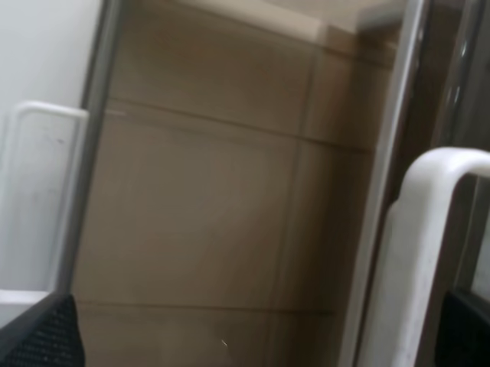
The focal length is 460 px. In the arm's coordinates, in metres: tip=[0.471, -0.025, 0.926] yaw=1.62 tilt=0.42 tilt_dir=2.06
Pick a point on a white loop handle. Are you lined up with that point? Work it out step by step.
White loop handle: pixel (426, 252)
Spot straight below the gripper: (136, 173)
Offset right in the image ~ 0.093 m
Offset up in the image ~ -0.014 m
Image right, in the arm's axes = (cos(yaw), sin(yaw)) = (cos(1.62), sin(1.62)) = (-0.049, 0.999)
Image up, in the arm's axes = (-sin(yaw), cos(yaw)) = (-0.999, -0.049)
Move = offset right * image right + offset up * image up = 0.093 * (-0.049, 0.999) + (-0.014) * (-0.999, -0.049) = (0.009, 0.094) m
Goal = tip + move = (0.471, -0.025) + (0.009, 0.094) = (0.480, 0.069) m
Distance to move = sqrt(0.009**2 + 0.094**2) = 0.094 m
Lined up (within 0.02 m)? 0.094 >= 0.02, so no
